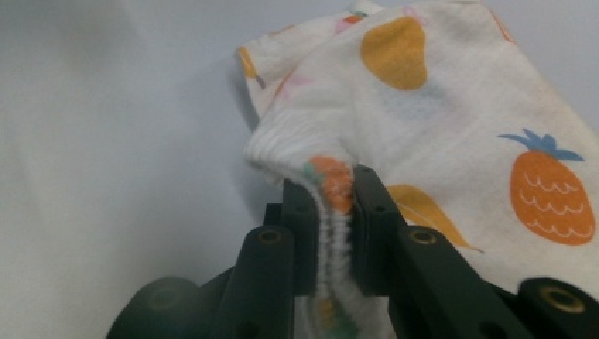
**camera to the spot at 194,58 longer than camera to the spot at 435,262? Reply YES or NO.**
YES

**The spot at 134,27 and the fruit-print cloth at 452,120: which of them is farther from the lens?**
spot at 134,27

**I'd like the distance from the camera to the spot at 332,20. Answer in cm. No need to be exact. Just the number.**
12

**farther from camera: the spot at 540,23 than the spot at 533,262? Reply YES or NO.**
YES

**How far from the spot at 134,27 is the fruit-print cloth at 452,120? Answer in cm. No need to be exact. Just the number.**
15

